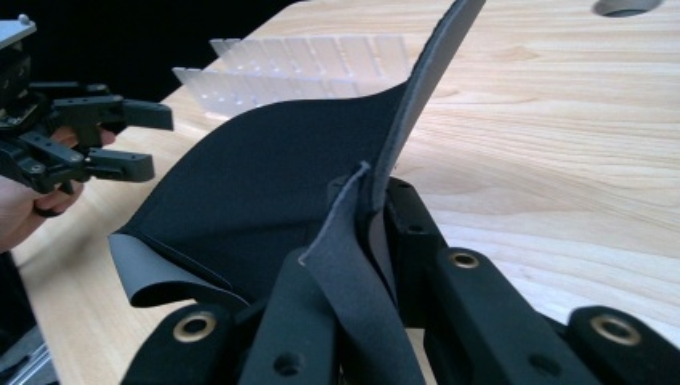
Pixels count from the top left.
what is distance between point 360,16 and point 435,254
Use cm. Answer: Approximately 51.1 cm.
Of the two, point 435,254 and point 400,169, which is closest to the camera? Answer: Point 435,254, I think.
distance camera point 618,135
Use cm. Answer: Depth: 22.3 cm.
Would you say point 629,186 is behind point 414,214, depth-wise, from the camera's view? Answer: yes
Which is the more distant of point 360,16 and point 659,297? Answer: point 360,16
How distant is point 618,135 from point 400,169 in cm? Answer: My estimate is 14.2 cm.
